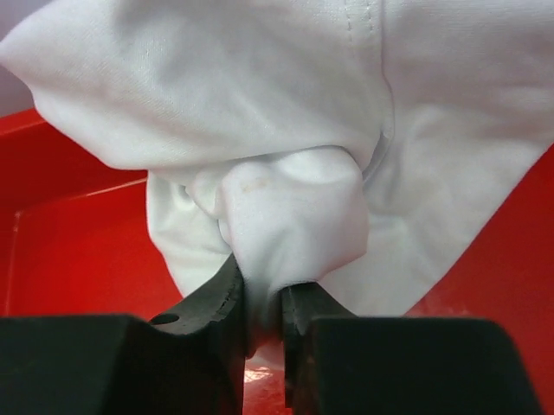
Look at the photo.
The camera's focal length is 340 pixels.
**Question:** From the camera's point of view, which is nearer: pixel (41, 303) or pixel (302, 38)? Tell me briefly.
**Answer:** Pixel (41, 303) and pixel (302, 38) differ in depth, and the closer of them is pixel (302, 38).

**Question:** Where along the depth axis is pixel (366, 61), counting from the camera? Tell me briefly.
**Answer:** Pixel (366, 61) sits 11.6 centimeters from the camera.

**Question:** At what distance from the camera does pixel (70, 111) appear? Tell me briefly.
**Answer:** The range from the camera to pixel (70, 111) is 12.6 centimeters.

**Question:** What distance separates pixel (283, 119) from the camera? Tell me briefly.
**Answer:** Pixel (283, 119) sits 12.2 centimeters from the camera.

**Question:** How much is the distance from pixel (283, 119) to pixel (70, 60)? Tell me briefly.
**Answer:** The Euclidean distance from pixel (283, 119) to pixel (70, 60) measures 7.2 centimeters.

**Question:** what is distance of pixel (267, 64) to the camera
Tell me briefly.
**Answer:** From the viewpoint of this photo, pixel (267, 64) is 11.8 centimeters away.

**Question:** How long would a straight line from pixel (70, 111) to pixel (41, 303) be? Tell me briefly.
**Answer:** Straight-line distance, pixel (70, 111) to pixel (41, 303): 16.6 centimeters.

